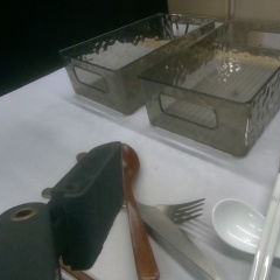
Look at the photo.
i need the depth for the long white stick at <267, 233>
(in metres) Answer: roughly 0.195 m
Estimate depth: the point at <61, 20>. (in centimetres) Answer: roughly 61.8 cm
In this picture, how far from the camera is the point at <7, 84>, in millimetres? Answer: roughly 619 mm
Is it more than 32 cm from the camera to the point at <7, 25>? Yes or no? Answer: yes
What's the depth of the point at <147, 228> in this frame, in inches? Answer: roughly 9.5 in
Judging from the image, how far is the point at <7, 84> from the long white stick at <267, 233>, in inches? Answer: roughly 24.1 in
